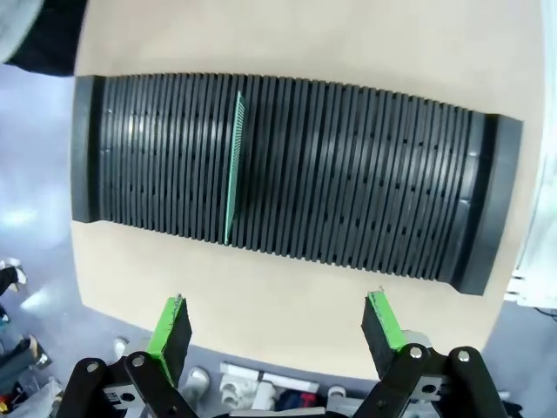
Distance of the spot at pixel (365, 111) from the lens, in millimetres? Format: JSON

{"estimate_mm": 273}

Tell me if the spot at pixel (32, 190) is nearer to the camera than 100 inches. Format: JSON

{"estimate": true}

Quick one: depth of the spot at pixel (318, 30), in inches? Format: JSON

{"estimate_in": 11.2}

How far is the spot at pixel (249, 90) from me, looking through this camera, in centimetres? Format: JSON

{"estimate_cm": 28.9}

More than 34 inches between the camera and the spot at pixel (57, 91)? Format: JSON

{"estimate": true}

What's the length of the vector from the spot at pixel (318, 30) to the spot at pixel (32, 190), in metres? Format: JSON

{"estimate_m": 1.897}

